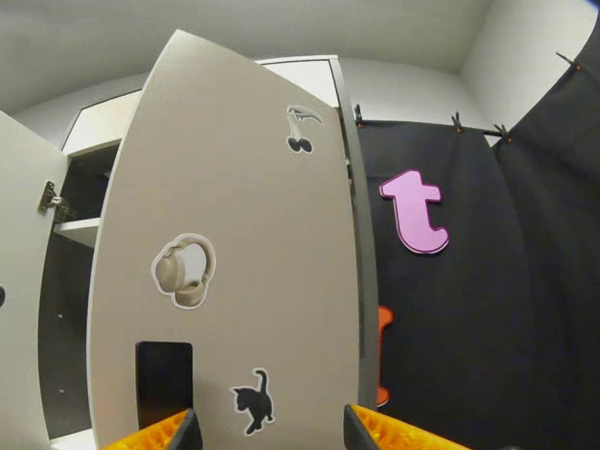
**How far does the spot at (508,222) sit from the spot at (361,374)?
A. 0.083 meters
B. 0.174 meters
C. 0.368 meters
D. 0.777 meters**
D.

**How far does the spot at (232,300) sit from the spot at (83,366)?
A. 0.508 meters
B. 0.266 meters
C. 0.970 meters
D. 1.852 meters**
A.

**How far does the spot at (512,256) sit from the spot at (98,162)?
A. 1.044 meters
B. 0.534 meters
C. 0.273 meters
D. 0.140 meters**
A.

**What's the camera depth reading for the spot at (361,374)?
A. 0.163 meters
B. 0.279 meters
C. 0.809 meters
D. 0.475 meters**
B.

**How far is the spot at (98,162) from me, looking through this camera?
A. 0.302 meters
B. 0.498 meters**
B.

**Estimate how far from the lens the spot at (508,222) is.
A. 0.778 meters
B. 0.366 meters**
A.

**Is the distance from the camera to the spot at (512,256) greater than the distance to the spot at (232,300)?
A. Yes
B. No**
A.

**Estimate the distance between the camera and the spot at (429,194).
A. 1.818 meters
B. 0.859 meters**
B.

